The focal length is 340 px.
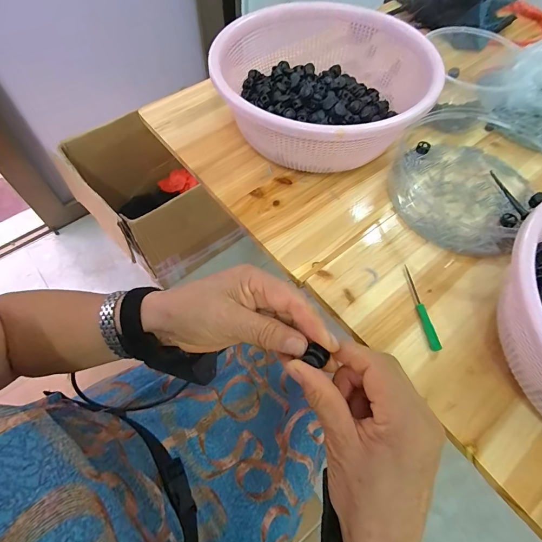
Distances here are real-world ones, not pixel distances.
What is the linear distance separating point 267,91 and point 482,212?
1.067 ft

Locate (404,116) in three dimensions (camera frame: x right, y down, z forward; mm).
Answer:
(143, -165, 361)

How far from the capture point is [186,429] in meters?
0.438

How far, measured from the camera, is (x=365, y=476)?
0.184 m

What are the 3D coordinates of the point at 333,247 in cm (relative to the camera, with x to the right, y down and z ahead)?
(7.4, -2.8, 39.7)

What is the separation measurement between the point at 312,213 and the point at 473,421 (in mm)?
272

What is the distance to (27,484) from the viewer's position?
0.661 ft

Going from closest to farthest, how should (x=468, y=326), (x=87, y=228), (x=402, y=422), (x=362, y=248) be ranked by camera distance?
(x=402, y=422) < (x=468, y=326) < (x=362, y=248) < (x=87, y=228)

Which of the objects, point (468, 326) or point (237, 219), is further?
point (237, 219)

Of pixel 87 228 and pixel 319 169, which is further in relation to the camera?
pixel 87 228

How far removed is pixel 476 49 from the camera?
608 mm

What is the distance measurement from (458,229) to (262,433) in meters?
0.408

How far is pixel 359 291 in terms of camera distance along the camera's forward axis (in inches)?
14.42

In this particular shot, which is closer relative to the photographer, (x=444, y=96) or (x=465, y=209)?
(x=465, y=209)

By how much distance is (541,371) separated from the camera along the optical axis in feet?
0.858

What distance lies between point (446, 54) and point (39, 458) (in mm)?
790

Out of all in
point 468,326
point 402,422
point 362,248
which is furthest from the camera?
point 362,248

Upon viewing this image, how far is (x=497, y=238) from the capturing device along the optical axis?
1.288 ft

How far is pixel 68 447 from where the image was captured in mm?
241

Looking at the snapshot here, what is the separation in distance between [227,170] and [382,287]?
0.836 ft

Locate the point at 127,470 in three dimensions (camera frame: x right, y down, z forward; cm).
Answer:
(-13.4, 18.7, 31.5)

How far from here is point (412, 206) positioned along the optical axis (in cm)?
42.4

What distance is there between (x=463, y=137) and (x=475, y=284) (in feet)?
0.831
